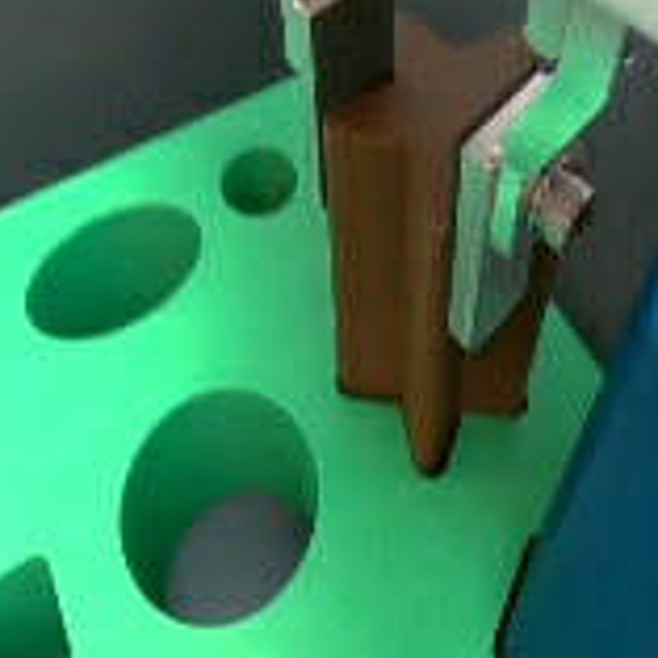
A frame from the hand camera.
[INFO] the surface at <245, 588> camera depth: 21.2 cm
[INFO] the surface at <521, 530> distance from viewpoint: 17.2 cm
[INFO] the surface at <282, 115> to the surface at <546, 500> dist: 14.4 cm
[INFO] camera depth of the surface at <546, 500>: 17.5 cm
